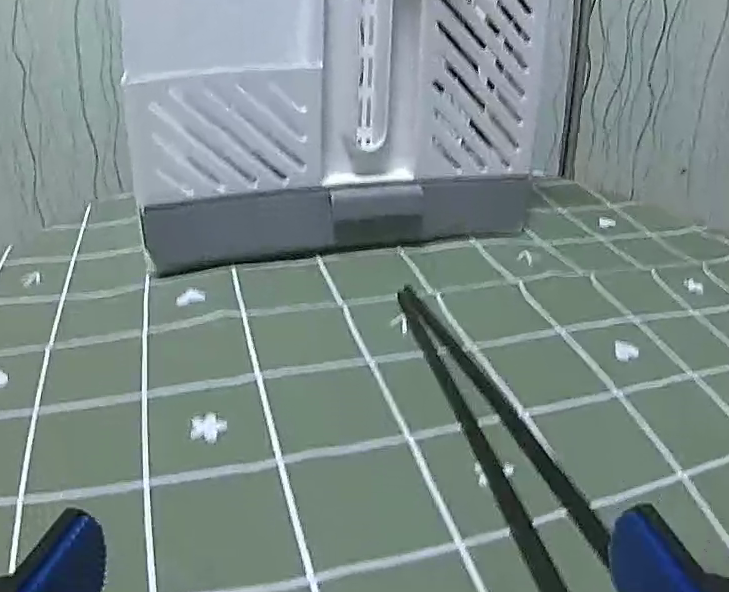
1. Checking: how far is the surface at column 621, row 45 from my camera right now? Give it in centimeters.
64.4 cm
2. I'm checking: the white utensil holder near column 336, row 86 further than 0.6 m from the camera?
No
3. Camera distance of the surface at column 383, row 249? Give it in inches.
14.2 in
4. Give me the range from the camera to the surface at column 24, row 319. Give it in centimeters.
28.8 cm
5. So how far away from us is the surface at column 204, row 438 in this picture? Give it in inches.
8.7 in
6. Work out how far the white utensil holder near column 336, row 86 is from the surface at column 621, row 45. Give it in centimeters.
49.4 cm
